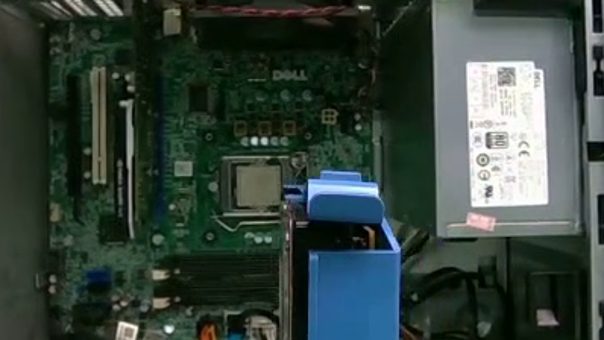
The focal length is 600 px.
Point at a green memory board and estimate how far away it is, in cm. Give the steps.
Position in the image: (179, 140)
Endpoints: (50, 173), (372, 173)
Apparent span = 372 − 50 = 322 px
True span ≈ 24.0 cm
Depth = focal length × true span / apparent span = 600 × 24.0 / 322 = 44.7 cm
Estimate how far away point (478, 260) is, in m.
0.47
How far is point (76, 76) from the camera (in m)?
0.44
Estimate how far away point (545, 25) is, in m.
0.32
